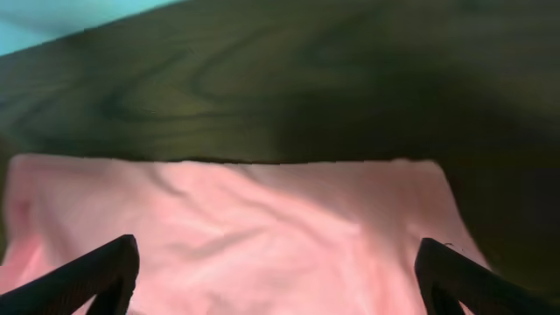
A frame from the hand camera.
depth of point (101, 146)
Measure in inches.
Point (101, 146) sits about 10.7 in away.
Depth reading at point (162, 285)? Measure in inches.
Maybe 8.7 in.
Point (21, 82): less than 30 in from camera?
yes
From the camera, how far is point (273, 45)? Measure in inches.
Roughly 10.1 in from the viewpoint.
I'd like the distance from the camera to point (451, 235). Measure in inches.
The camera is 7.3 in from point (451, 235).
